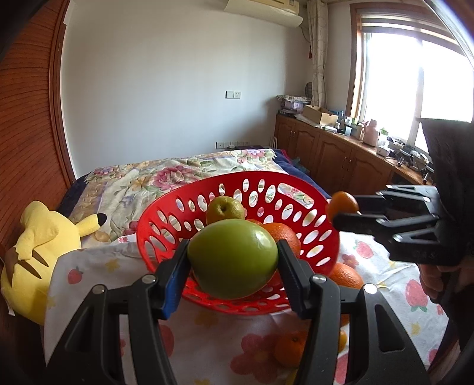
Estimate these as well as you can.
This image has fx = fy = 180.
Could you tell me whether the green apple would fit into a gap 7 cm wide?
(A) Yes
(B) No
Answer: A
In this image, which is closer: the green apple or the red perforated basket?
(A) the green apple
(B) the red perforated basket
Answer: A
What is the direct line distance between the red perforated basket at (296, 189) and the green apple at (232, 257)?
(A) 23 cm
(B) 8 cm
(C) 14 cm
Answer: A
